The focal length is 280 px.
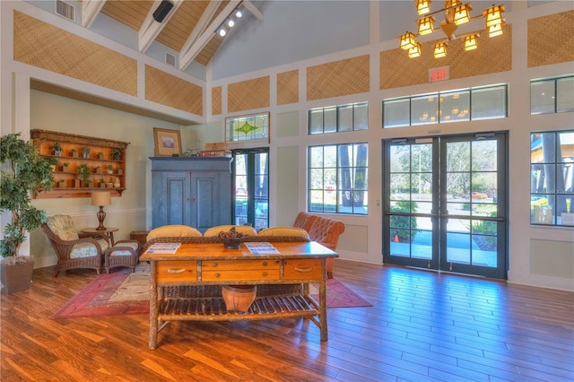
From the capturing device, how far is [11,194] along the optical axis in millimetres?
3666

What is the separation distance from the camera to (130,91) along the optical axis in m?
5.56

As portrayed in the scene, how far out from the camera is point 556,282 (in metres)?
4.07

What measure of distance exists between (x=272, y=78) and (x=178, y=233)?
14.8 feet

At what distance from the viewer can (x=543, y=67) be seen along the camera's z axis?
413cm

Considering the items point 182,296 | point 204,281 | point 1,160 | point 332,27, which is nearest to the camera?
point 204,281

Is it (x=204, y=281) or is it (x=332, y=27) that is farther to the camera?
(x=332, y=27)

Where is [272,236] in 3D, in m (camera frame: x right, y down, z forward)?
(-0.15, 0.46, 2.89)

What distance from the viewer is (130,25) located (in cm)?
553

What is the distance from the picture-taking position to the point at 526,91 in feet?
13.9

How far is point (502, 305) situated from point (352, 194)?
9.43 ft

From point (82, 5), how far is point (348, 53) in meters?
4.73

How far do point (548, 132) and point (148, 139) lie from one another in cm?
751

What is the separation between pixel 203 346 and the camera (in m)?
2.50

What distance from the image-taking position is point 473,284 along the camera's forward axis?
4.18 meters

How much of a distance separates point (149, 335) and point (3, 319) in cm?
175

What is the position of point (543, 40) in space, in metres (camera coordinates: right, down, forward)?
(3.74, -2.20, 4.14)

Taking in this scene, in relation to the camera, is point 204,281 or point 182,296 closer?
point 204,281

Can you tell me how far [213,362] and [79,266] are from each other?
3.43 metres

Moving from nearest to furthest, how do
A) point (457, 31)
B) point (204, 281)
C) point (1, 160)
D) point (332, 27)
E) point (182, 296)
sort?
1. point (204, 281)
2. point (182, 296)
3. point (1, 160)
4. point (457, 31)
5. point (332, 27)

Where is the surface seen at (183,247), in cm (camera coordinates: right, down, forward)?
(-96, 52, 263)

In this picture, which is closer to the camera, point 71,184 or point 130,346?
point 130,346

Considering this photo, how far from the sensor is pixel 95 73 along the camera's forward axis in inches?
197
